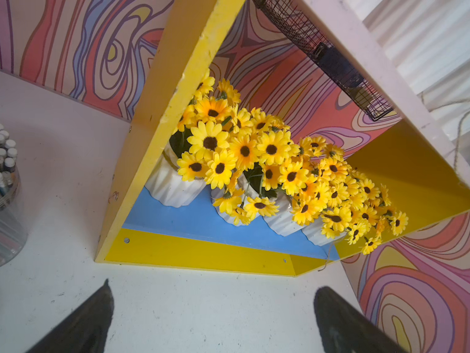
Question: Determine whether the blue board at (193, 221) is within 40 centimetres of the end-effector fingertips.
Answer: yes

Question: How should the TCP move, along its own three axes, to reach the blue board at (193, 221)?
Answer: left: 2.8 centimetres, down: 10.6 centimetres, forward: 19.2 centimetres

